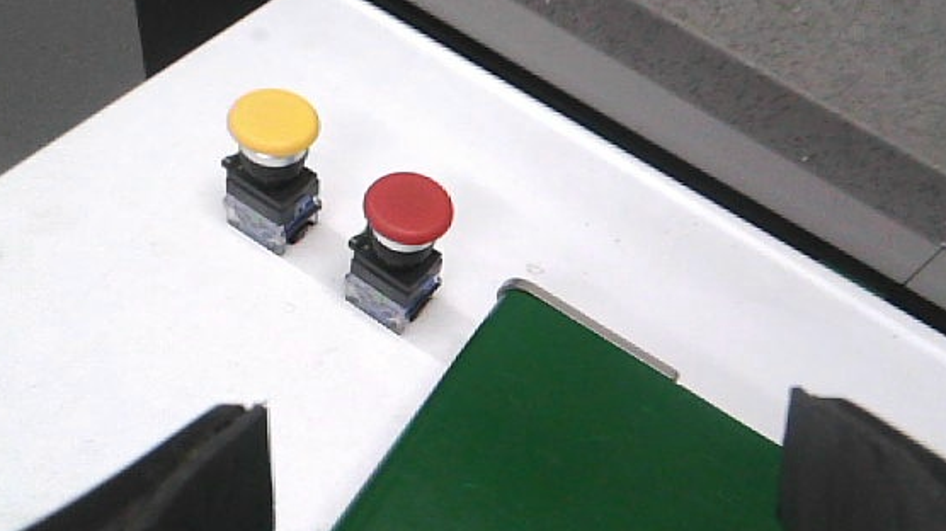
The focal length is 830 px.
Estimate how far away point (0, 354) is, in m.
0.347
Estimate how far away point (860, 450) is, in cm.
9.7
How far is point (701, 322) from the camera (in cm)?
44.8
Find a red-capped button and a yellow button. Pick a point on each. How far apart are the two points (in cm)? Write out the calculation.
Red-capped button: at (407, 206), depth ≈ 34.9 cm
Yellow button: at (271, 121), depth ≈ 36.0 cm
Offset in the image plane ≈ 7.0 cm
Depth offset = 36.0 - 34.9 = 1.1 cm
Straight-line distance = √(offset in the image plane² + depth offset²) = √(7.0² + 1.1²) = 7.1 cm
